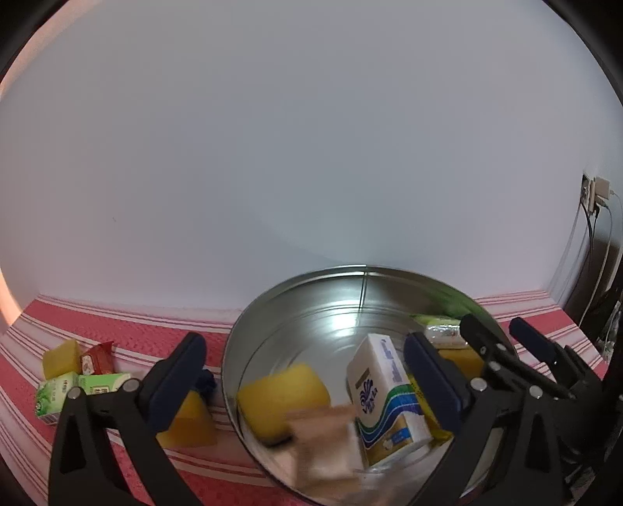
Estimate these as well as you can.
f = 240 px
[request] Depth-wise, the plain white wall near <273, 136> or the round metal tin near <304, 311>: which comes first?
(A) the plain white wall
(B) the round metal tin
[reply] A
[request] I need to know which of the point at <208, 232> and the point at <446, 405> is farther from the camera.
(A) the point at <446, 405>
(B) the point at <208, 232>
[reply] B
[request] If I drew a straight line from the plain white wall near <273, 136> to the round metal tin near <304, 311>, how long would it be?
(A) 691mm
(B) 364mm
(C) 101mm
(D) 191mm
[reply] D
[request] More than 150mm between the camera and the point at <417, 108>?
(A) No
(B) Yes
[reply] B
